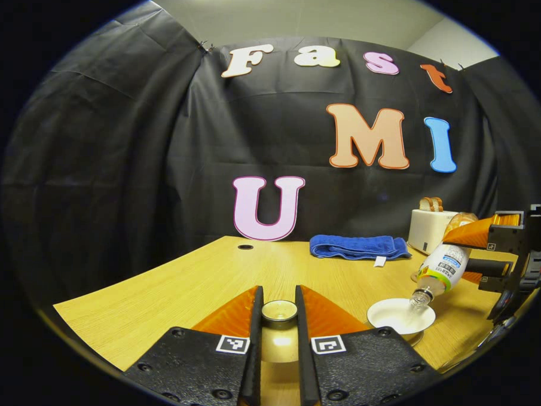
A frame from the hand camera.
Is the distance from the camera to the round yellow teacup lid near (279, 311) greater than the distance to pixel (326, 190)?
No.
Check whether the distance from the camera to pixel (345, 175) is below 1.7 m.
Yes.
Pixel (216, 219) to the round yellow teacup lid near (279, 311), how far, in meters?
0.718 m.
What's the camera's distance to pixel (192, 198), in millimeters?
752 mm.
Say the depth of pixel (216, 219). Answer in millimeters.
789 mm.
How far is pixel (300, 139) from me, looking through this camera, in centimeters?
72.1 cm.
